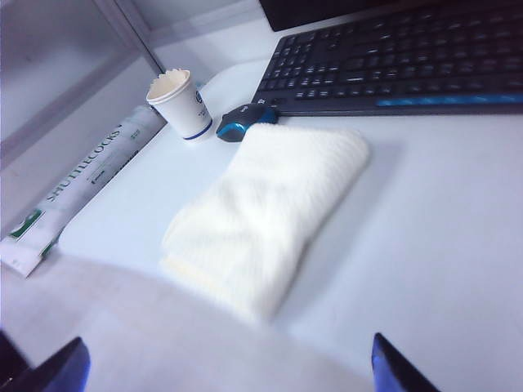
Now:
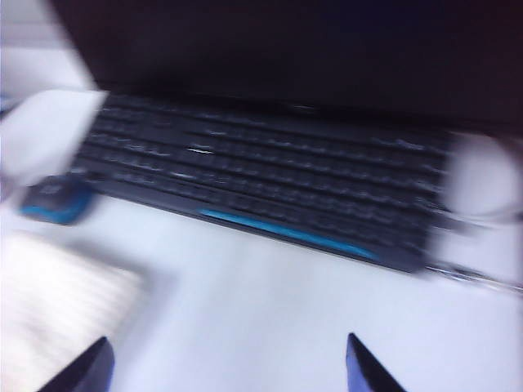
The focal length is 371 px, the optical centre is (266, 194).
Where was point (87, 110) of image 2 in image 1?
[262, 69]
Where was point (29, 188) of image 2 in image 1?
[225, 115]
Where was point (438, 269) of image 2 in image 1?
out of view
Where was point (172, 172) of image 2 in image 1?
[344, 80]
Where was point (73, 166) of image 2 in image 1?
[257, 99]
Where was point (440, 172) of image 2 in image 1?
out of view
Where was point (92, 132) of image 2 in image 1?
[269, 72]
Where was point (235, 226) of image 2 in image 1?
[406, 108]
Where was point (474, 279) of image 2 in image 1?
out of view
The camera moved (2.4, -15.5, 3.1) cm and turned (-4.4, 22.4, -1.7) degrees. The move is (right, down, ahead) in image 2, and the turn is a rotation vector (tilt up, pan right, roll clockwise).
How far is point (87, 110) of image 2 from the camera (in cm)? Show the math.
Match in image 1: (262, 69)
Lens distortion: small
Without the rotation = (262, 69) rotated by (4.4, -22.4, 1.7) degrees = (111, 21)
Parallax in y = 21 - 110 = -89 px
Pixels from centre = 21 - 194 = -173 px
Depth = (focal length × move down - pixels from centre × move ahead) / parallax = (371 × (-15.5) - (-173) × 3.1) / (-89) = (-5750.5 - (-536.3)) / (-89) = -5214.2 / (-89) = 58.6 cm
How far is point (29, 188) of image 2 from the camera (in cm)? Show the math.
Match in image 1: (225, 115)
Lens distortion: small
Without the rotation = (225, 115) rotated by (4.4, -22.4, 1.7) degrees = (63, 68)
Parallax in y = 68 - 188 = -120 px
Pixels from centre = 68 - 194 = -126 px
Depth = (focal length × move down - pixels from centre × move ahead) / parallax = (371 × (-15.5) - (-126) × 3.1) / (-120) = (-5750.5 - (-390.6)) / (-120) = -5359.9 / (-120) = 44.7 cm
